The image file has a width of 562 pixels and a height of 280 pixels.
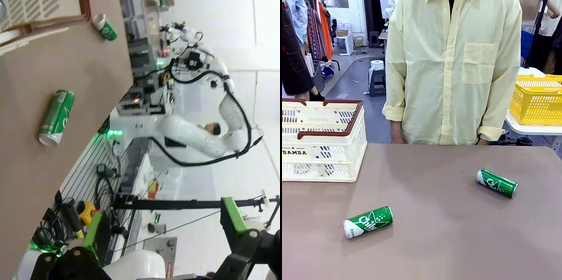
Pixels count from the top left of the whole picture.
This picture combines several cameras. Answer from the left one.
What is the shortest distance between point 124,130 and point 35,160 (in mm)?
624

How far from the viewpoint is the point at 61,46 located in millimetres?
587

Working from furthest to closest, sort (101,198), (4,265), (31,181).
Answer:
(101,198) → (31,181) → (4,265)

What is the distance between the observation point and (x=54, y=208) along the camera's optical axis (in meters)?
0.686

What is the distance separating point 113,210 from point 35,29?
961 millimetres

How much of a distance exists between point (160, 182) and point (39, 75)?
127.5cm

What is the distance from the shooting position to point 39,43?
474mm

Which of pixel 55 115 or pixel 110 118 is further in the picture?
pixel 110 118

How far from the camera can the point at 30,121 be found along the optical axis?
451 millimetres

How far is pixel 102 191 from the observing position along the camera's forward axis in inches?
39.37

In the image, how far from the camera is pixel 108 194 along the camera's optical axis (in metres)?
1.045

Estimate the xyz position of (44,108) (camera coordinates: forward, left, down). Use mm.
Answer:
(510, 249, -81)

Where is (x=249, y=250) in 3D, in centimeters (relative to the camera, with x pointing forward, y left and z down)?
(8.3, -5.3, 5.4)

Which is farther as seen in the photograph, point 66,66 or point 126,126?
point 126,126

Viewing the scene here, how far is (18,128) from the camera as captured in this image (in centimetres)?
41.2

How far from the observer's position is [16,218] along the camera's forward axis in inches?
14.42

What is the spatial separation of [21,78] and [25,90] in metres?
0.030

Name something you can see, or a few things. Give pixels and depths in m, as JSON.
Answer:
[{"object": "basket", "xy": [36, 26], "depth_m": 0.176}]
